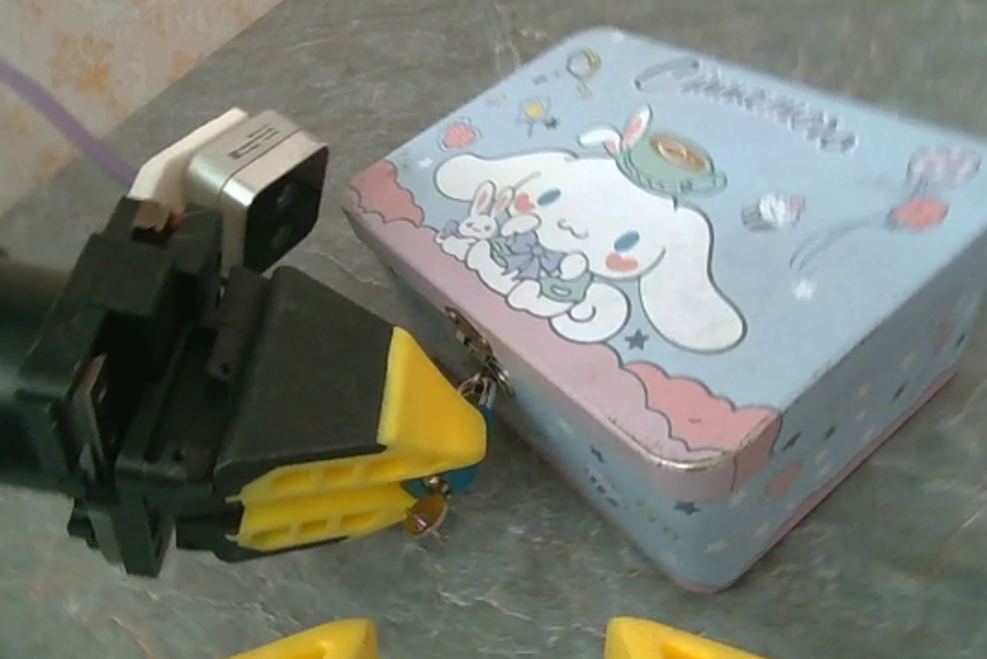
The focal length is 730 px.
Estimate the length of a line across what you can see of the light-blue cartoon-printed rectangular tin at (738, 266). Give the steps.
True size: about 18.2 cm
Opposite edges: (527, 67), (902, 421)
Size in pixels = sqrt((902 - 527)^2 + (421 - 67)^2) = 516 px
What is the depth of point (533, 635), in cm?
22.7
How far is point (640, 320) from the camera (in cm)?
18.6
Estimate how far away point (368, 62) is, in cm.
49.9
